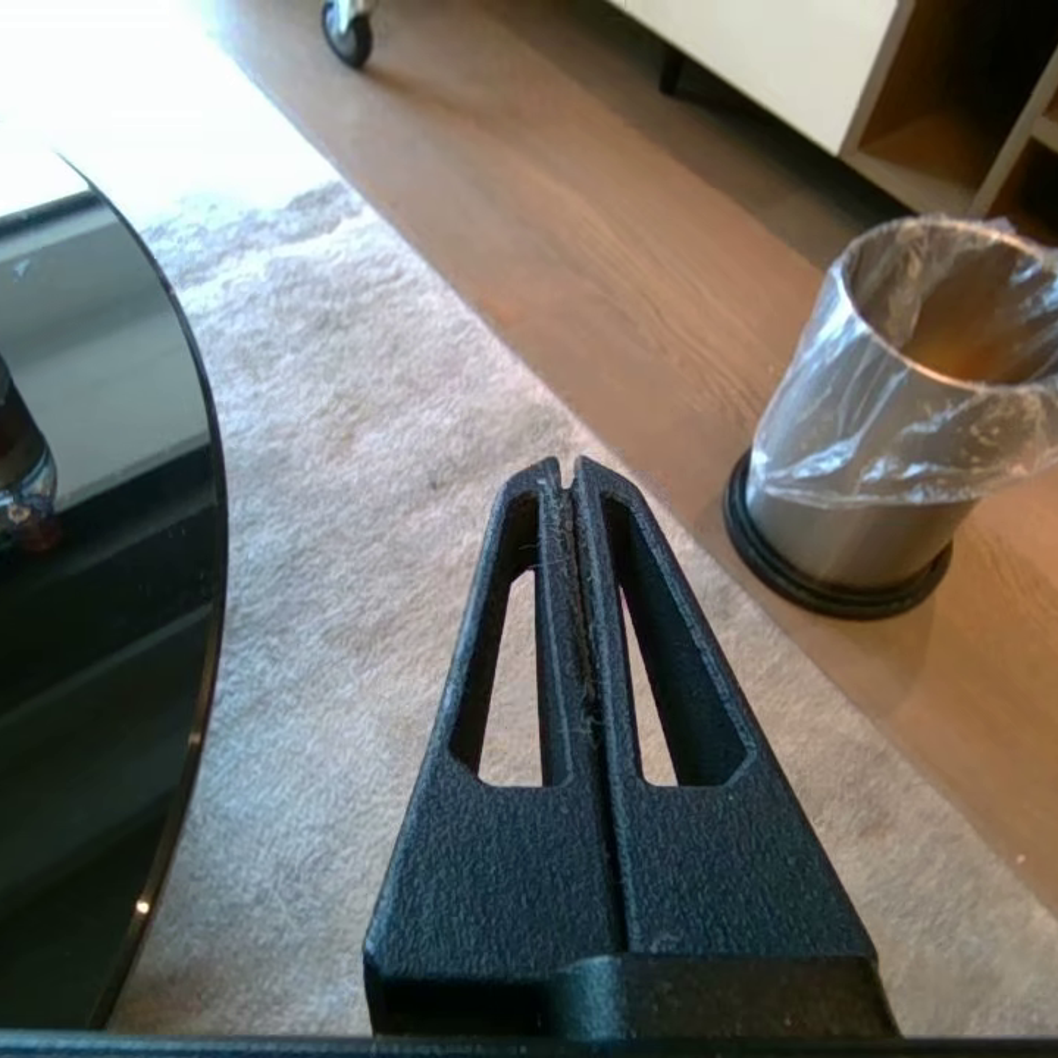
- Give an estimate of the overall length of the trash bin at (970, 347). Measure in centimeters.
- 36 centimeters
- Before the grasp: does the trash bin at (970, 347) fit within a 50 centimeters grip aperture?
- yes
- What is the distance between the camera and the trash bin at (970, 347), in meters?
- 0.82 meters
